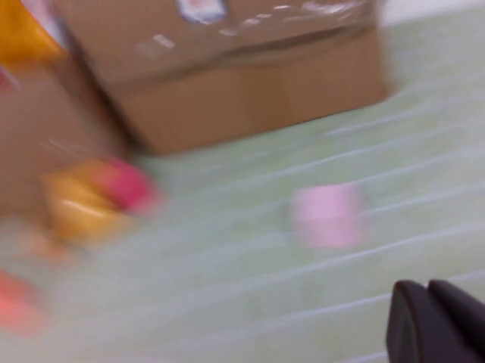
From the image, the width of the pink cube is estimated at 55mm.
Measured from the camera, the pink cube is 334mm away.
